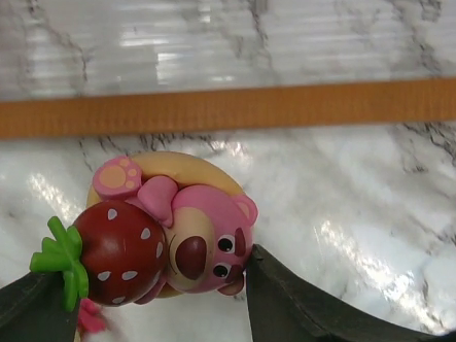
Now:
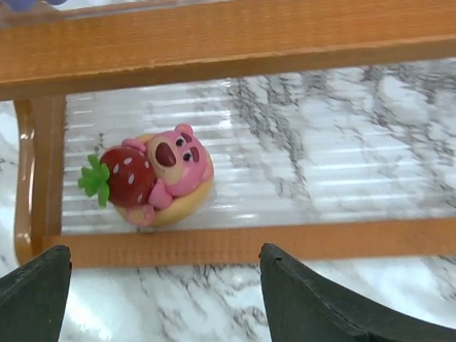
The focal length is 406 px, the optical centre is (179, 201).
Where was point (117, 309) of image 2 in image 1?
[60, 184]
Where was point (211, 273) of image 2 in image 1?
[159, 146]
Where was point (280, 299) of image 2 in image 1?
on the gripper
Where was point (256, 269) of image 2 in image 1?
[208, 141]
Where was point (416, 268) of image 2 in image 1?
[380, 140]
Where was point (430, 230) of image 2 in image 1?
[398, 93]
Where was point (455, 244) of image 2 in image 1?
[423, 109]
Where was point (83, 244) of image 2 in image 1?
[14, 112]
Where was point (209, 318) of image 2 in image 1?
hidden
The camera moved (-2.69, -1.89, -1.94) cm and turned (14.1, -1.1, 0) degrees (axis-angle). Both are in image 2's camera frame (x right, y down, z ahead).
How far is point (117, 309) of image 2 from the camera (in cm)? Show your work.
Same point in image 1: (60, 184)
Lens distortion: small
Corrected for the turn = (60, 184) rotated by (-14.1, 1.1, 0) degrees = (66, 285)
Disparity in x = 66 − 117 = -51 px
Pixels from centre = 66 − 179 = -113 px
Depth = (focal length × move right − pixels from centre × move ahead) ÷ disparity = (406 × (-2.69) − (-113) × (-1.94)) ÷ (-51) = (-1092.14 − 219.22) ÷ (-51) = -1311.36 ÷ (-51) = 25.7 cm
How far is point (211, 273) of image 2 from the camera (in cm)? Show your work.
Same point in image 1: (159, 146)
Lens distortion: small
Corrected for the turn = (159, 146) rotated by (-14.1, 1.1, 0) degrees = (167, 246)
Disparity in x = 167 − 211 = -44 px
Pixels from centre = 167 − 179 = -12 px
Depth = (focal length × move right − pixels from centre × move ahead) ÷ disparity = (406 × (-2.69) − (-12) × (-1.94)) ÷ (-44) = (-1092.14 − 23.28) ÷ (-44) = -1115.42 ÷ (-44) = 25.4 cm
